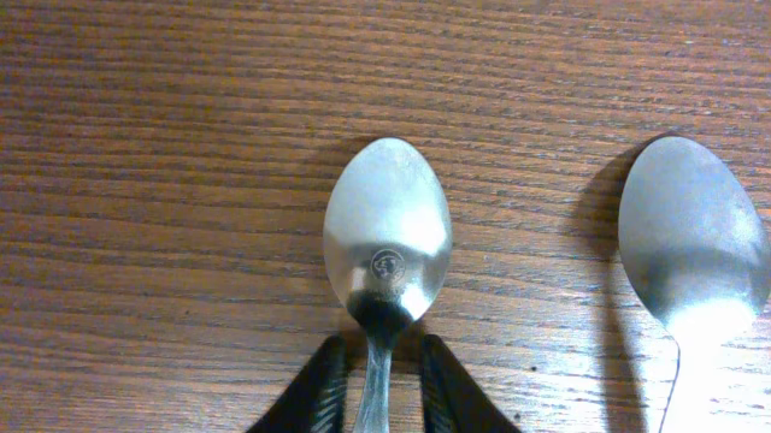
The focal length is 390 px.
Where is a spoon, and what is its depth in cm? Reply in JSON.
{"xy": [387, 220], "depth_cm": 8.5}
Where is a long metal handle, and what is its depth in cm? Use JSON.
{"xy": [374, 408], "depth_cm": 9.3}
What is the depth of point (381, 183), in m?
0.086
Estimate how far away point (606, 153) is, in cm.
9.3
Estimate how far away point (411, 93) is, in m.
0.092
